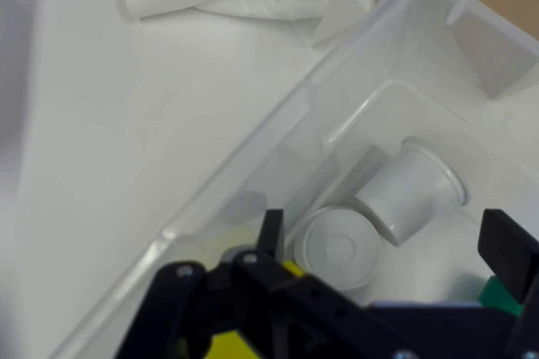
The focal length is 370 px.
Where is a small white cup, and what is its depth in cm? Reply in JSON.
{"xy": [411, 191], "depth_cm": 19.0}
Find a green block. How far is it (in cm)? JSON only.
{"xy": [498, 296], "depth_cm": 20.1}
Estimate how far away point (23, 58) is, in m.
0.245
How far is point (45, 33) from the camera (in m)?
0.250
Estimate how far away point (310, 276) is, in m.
0.098
